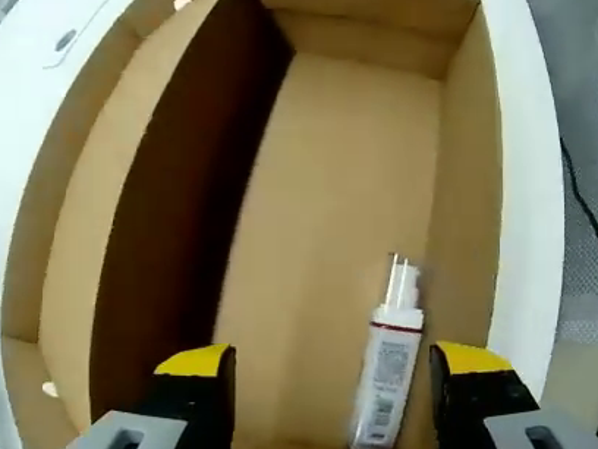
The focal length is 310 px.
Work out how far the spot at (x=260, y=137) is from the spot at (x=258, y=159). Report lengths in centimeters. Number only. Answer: 1.7
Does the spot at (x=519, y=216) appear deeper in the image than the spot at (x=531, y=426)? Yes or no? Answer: Yes.
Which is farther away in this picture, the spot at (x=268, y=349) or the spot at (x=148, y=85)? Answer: spot at (x=268, y=349)
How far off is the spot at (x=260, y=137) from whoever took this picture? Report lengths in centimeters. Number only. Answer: 21.1
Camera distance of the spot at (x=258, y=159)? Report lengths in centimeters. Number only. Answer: 20.7
